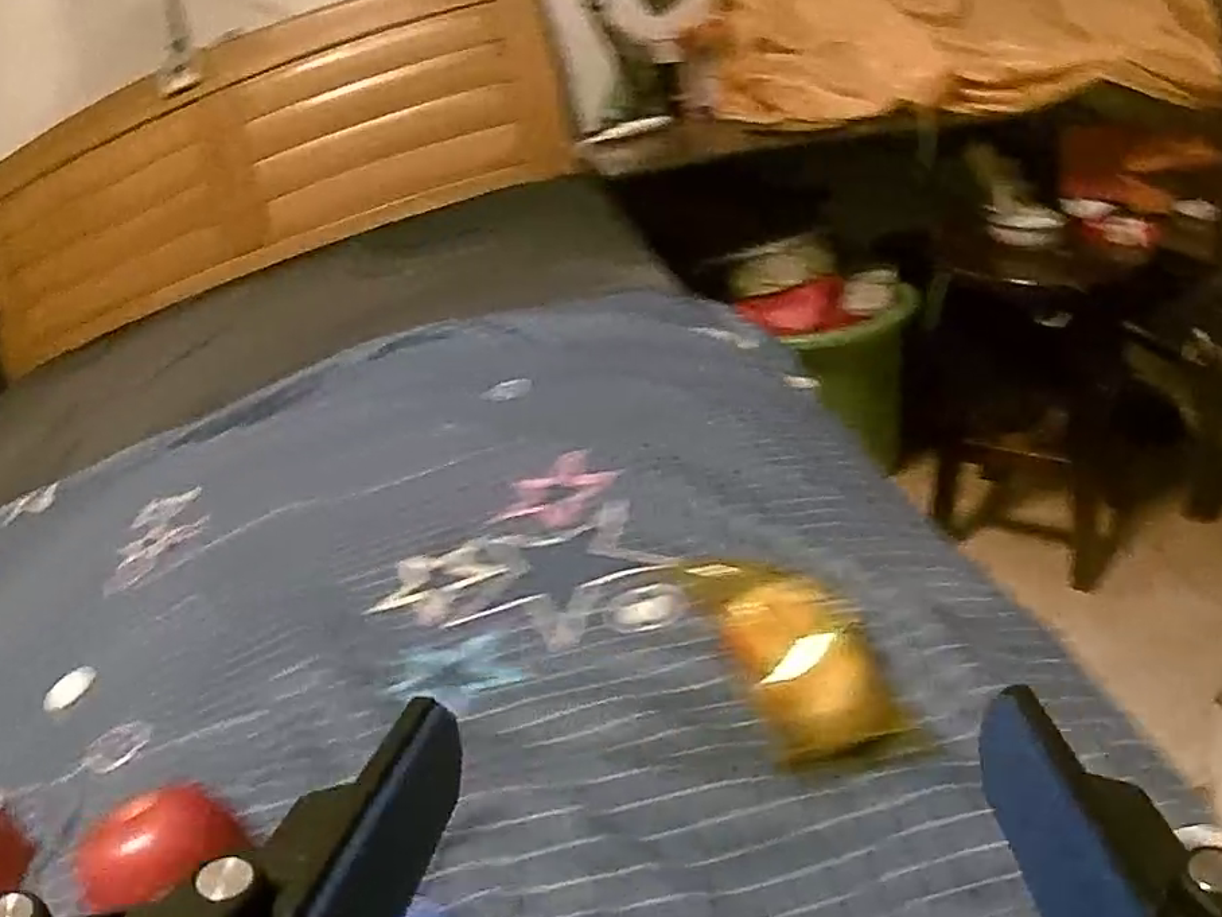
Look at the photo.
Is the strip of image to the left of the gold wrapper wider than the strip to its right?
yes
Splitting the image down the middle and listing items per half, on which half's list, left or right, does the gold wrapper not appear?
left
